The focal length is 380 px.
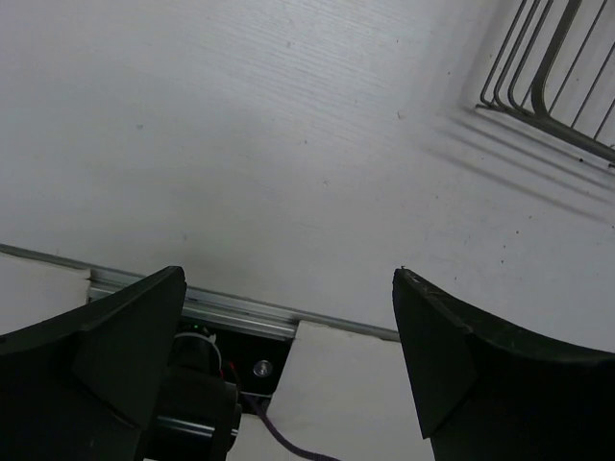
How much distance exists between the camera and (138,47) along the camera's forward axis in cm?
30.1

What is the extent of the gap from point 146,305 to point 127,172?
253 millimetres

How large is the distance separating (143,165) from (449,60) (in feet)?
0.96

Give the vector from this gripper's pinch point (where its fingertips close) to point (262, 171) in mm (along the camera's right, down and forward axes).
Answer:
(-29, -74, 198)

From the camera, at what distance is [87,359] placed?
0.08 metres

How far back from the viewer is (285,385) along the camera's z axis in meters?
0.41

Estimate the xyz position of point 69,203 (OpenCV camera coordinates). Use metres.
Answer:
(-0.204, -0.027, 0.331)

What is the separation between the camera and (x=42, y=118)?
0.31 meters

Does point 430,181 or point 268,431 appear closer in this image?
point 430,181

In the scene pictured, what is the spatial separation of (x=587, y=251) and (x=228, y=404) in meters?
0.43

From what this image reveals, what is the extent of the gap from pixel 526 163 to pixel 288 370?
13.02 inches

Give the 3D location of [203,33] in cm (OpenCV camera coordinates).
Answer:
(-7.9, -16.3, 30.3)

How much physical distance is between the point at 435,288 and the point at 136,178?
293 millimetres

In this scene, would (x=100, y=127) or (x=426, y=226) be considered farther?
(x=426, y=226)

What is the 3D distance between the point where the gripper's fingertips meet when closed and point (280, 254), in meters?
0.23

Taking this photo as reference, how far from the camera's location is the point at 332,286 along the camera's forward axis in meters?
0.39

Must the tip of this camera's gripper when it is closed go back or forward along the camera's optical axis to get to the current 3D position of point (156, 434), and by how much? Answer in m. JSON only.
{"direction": "forward", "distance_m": 0.092}

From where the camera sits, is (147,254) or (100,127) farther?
(147,254)

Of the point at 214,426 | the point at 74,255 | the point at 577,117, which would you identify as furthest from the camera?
the point at 577,117

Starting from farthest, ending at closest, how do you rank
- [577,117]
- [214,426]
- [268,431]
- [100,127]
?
[268,431] > [577,117] > [100,127] > [214,426]

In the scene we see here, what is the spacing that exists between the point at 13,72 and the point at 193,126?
0.465 ft

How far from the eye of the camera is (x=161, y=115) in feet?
1.05

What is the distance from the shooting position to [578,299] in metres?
0.45

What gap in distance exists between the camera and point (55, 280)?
343 millimetres

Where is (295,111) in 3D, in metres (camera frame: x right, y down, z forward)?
(-0.004, -0.109, 0.336)

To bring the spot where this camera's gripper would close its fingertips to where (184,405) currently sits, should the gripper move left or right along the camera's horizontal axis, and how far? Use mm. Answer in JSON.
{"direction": "left", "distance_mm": 75}

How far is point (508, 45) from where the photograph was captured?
0.35 meters
